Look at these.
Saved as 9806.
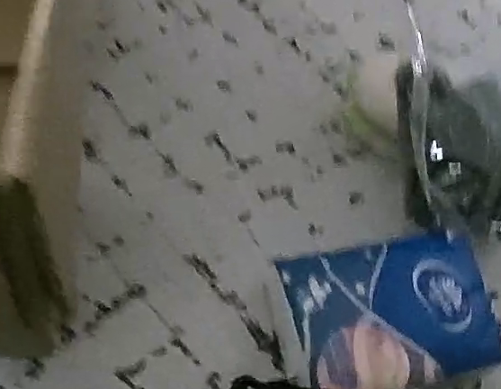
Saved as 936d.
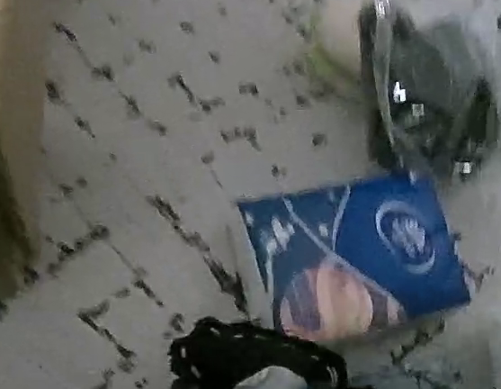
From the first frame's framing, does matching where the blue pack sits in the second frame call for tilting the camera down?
Yes.
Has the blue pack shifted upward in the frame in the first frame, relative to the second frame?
No.
